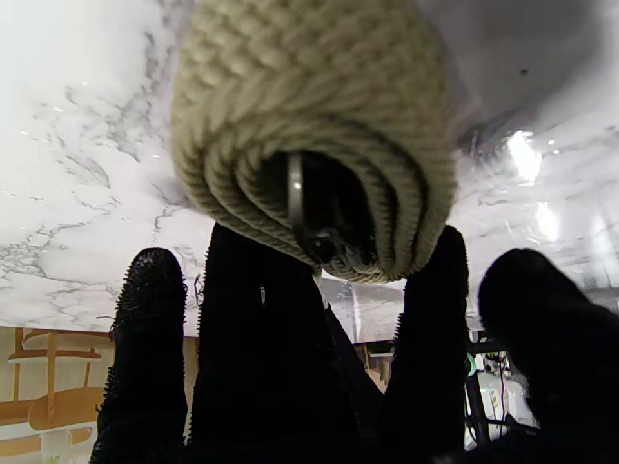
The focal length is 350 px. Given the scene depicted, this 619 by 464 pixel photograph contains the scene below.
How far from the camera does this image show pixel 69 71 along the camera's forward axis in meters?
0.081

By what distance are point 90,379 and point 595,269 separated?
75.2 centimetres

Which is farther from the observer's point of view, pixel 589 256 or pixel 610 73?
pixel 589 256

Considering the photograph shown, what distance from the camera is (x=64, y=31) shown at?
0.236ft

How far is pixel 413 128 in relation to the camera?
0.210 feet

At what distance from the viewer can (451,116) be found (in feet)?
0.345

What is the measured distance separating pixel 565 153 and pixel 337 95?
0.359ft

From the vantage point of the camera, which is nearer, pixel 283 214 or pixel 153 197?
pixel 283 214

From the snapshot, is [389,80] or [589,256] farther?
[589,256]

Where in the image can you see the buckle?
(294, 194)

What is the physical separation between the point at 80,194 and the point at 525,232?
22.4 centimetres

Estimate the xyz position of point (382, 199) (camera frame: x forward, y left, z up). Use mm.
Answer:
(75, -16, 7)

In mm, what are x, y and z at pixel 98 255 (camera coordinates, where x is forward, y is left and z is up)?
(198, 119, -13)

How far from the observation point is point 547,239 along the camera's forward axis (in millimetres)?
219

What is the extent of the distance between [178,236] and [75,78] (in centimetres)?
10.4

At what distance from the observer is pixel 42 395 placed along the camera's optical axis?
0.542m

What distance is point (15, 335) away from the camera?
53.2cm

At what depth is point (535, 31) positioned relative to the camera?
7.9 centimetres
